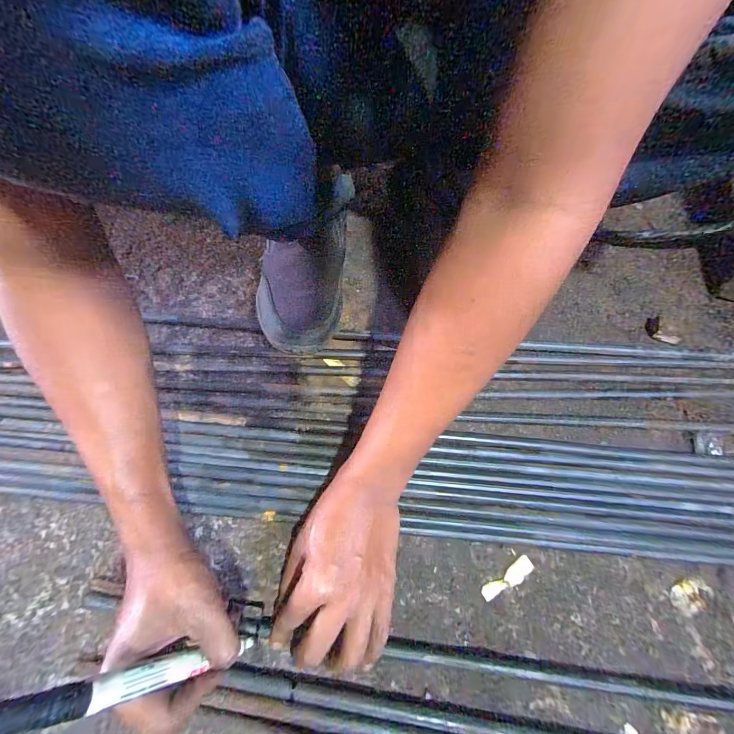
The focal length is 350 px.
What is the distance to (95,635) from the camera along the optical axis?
294 mm

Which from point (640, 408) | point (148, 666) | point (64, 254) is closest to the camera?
point (148, 666)

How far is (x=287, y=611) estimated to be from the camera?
0.264m

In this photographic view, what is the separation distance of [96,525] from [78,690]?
17.7 centimetres

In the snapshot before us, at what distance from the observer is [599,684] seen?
0.931ft

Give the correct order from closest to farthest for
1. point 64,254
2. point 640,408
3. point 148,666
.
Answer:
point 148,666 < point 64,254 < point 640,408

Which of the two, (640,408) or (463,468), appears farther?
(640,408)

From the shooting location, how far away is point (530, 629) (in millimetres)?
302

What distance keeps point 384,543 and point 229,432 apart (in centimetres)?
18.7

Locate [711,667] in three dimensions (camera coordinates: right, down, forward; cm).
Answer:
(28.1, 24.6, 28.9)

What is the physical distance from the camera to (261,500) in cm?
32.5

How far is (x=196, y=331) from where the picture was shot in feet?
1.401

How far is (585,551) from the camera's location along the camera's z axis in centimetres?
32.0

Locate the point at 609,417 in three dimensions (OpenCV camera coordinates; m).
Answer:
(0.266, 0.055, 0.386)

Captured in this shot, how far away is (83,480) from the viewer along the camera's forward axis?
0.331 meters

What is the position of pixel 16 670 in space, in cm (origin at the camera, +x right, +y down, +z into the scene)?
(-27.8, 24.1, 28.0)

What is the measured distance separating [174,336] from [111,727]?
347mm

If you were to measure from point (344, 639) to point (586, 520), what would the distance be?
23.0 centimetres

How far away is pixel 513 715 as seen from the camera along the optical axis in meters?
0.273

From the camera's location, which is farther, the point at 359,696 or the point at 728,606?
the point at 728,606

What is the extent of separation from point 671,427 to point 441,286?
0.342m

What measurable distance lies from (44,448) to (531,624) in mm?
476

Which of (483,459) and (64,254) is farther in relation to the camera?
(483,459)
